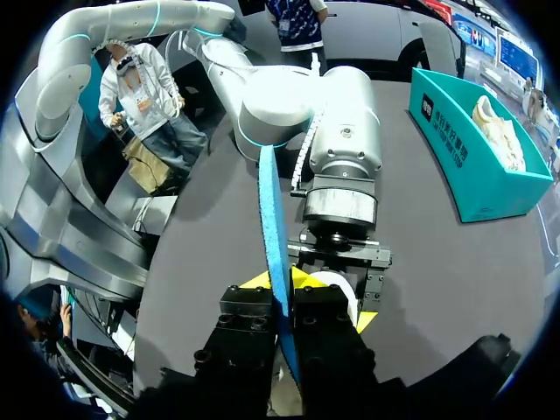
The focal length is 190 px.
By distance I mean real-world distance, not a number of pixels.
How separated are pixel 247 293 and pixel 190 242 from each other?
0.301m

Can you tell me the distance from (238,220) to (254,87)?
229 mm

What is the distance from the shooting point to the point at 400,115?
401 millimetres

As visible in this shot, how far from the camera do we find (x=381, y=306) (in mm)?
194

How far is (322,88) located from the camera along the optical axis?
226mm

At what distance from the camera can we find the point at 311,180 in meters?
0.342

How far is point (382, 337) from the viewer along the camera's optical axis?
16.8 cm

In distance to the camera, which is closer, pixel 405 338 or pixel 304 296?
pixel 304 296

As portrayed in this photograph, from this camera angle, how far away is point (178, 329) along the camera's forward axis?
0.231 m

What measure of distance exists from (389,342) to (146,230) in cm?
97.7

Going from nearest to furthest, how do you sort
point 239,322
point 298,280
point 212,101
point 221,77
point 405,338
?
point 239,322 → point 298,280 → point 405,338 → point 221,77 → point 212,101

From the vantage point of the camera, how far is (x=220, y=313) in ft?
0.788

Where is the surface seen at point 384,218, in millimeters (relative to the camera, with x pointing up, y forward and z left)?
(-27, 265, -160)

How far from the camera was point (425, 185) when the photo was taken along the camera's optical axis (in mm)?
273

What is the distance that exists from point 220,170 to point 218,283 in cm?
27.2

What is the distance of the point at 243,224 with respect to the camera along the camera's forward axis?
32.6cm

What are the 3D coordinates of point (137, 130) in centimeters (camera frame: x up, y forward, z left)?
(48.4, 90.5, 99.8)

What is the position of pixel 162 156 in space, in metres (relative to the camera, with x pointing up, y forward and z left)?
(0.337, 1.134, 0.903)

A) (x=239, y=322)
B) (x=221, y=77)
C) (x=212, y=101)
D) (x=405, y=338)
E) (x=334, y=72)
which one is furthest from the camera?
(x=212, y=101)

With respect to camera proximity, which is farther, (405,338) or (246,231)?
(246,231)

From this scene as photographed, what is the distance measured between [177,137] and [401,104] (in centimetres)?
135.6

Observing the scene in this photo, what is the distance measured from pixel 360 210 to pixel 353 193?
0.047 ft

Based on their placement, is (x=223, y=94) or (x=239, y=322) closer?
(x=239, y=322)
